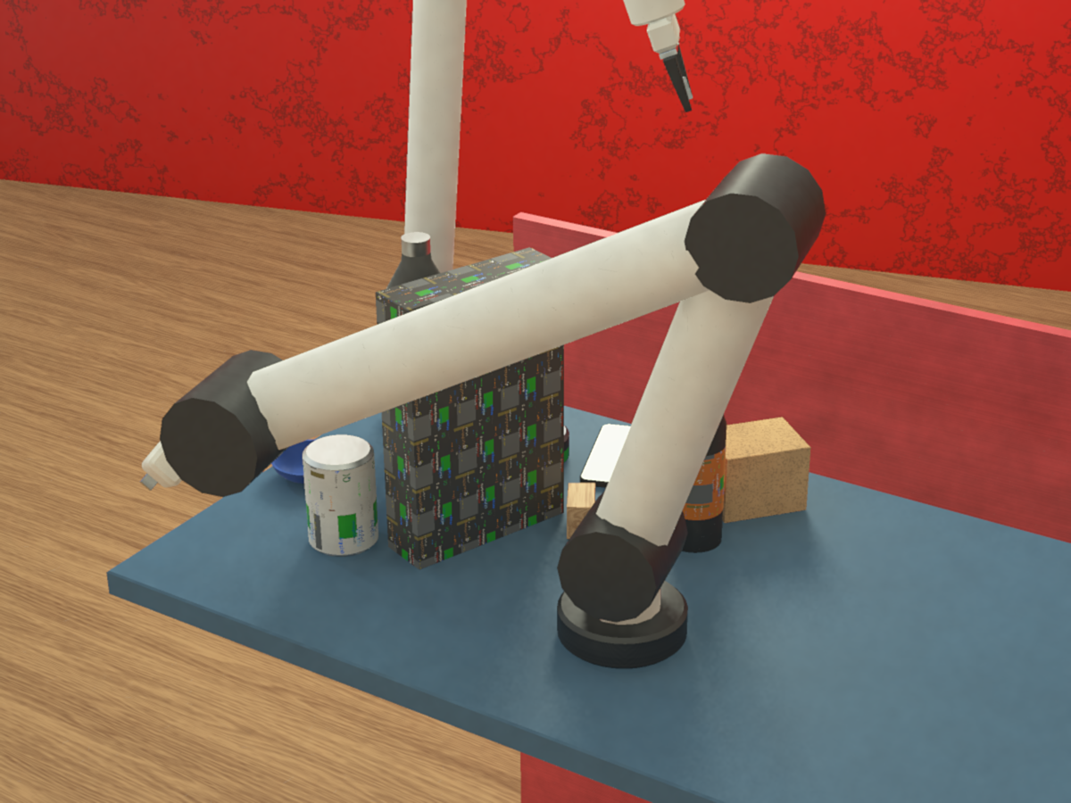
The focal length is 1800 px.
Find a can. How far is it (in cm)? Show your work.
Location: (341, 495)
Endpoints: (306, 498), (376, 493)
Apparent size = √((376 − 306)² + (498 − 493)²) = 70 px
Actual size ≈ 7.2 cm
Distance from the camera = focal length × actual size / apparent size = 1800 × 7.2 / 70 = 185.1 cm
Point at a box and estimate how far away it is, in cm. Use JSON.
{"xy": [472, 438], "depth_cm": 184.0}
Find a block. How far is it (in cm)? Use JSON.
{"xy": [578, 504], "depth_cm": 190.0}
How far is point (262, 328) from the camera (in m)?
4.64
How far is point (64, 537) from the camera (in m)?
3.70
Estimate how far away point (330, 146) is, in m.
5.29
